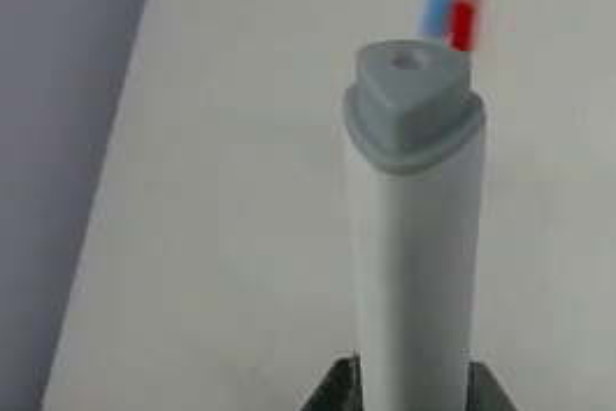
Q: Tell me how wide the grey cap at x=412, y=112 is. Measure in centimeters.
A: 1.4 centimeters.
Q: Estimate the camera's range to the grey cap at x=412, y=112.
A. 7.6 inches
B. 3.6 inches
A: B.
